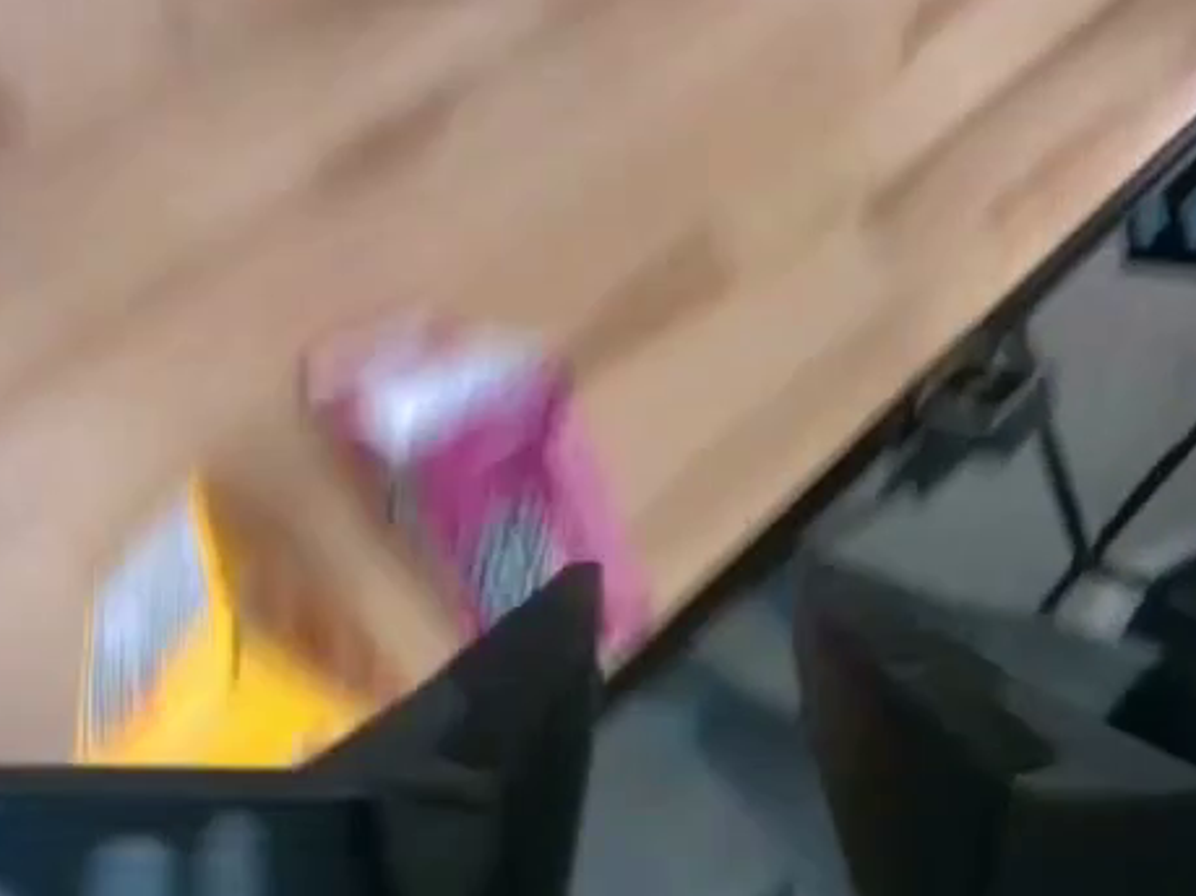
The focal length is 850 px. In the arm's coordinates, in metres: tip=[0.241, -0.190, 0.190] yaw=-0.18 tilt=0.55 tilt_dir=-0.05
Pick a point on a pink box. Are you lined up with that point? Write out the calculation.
Pink box: pixel (483, 490)
Where the gripper would land: (478, 458)
Gap right in the image ≈ 0.001 m
Gap up in the image ≈ -0.007 m
Image right, in the arm's axes = (cos(yaw), sin(yaw)) = (cos(-0.18), sin(-0.18)) = (0.984, -0.179)
Image up, in the arm's axes = (-sin(yaw), cos(yaw)) = (0.179, 0.984)
Move = gap right × image right + gap up × image up = 0.001 × (0.984, -0.179) + (-0.007) × (0.179, 0.984) = (0.000, -0.007) m
New position = tip + move = (0.241, -0.190) + (0.000, -0.007) = (0.241, -0.197) m
Distance to move = √(0.000² + (-0.007)²) = 0.007 m
Lined up (within 0.02 m)? 0.007 < 0.02, so yes
